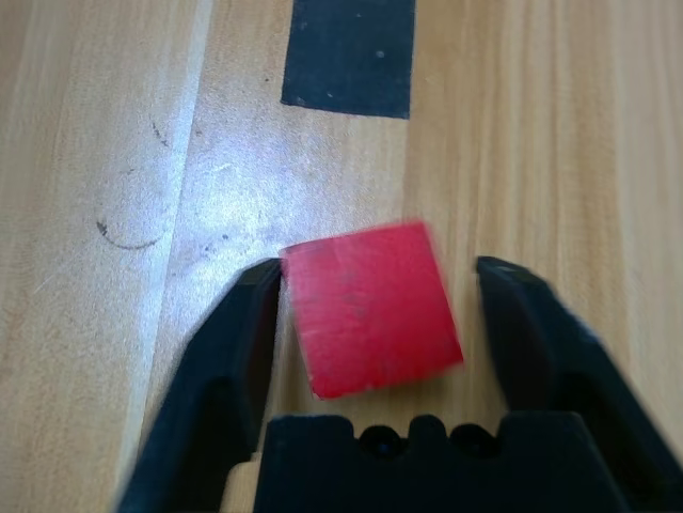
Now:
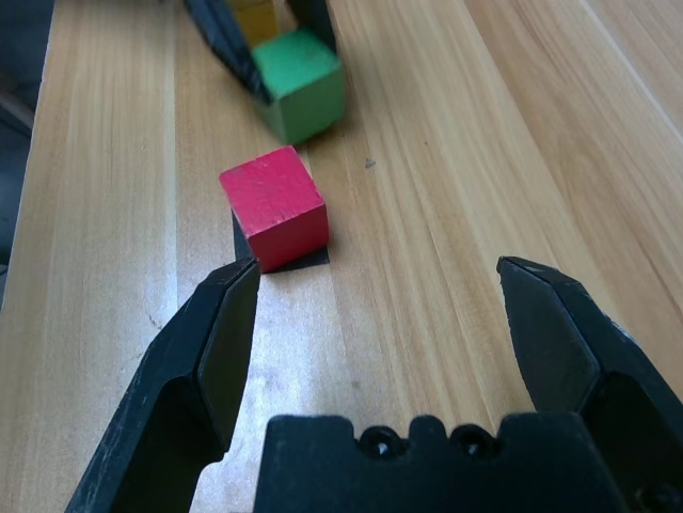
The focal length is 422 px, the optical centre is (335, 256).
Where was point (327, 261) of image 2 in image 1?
[406, 114]
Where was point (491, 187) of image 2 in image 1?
[665, 77]
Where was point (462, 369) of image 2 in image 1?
hidden
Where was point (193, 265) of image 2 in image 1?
[225, 69]
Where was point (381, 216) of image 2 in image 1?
[498, 74]
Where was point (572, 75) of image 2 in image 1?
out of view
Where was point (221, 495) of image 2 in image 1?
hidden
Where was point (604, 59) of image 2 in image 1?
out of view
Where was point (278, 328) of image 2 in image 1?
[318, 185]
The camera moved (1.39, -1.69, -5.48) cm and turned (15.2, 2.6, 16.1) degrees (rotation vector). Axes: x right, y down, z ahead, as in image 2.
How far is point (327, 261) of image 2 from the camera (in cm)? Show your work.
In image 1: (406, 114)
Lens distortion: small
With the camera's turn undone = (406, 114) rotated by (-15.2, -2.6, -16.1) degrees = (359, 220)
Shift in y = 220 - 261 = -41 px
Pixels from centre = 220 - 256 = -36 px
Depth = (focal length * move down - pixels from centre * move ahead) / shift = (422 * (-1.69) - (-36) * (-5.48)) / (-41) = (-713.18 - 197.28) / (-41) = -910.46 / (-41) = 22.2 cm
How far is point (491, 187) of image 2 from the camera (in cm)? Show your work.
In image 1: (665, 77)
Lens distortion: small
With the camera's turn undone = (665, 77) rotated by (-15.2, -2.6, -16.1) degrees = (567, 130)
Shift in x = 567 - 491 = 76 px
Pixels from centre = 567 - 335 = 232 px
Depth = (focal length * move right - pixels from centre * move ahead) / shift = (422 * 1.39 - 232 * (-5.48)) / 76 = (586.58 - (-1271.36)) / 76 = 1857.94 / 76 = 24.4 cm
